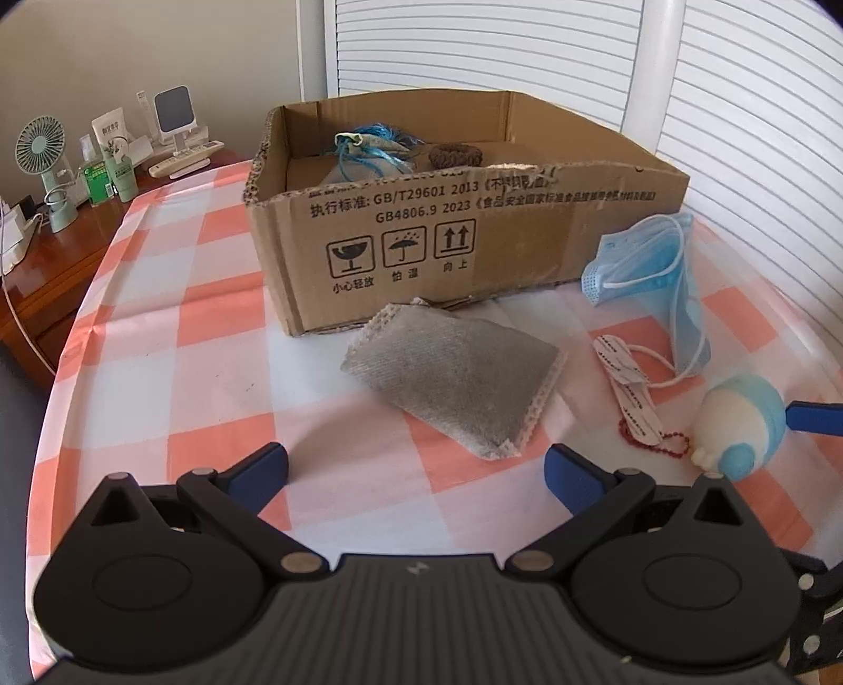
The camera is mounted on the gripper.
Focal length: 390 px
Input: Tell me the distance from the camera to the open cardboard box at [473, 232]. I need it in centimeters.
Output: 17.6 cm.
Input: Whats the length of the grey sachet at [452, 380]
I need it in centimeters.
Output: 9.1 cm.
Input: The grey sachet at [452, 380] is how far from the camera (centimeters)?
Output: 15.8 cm.
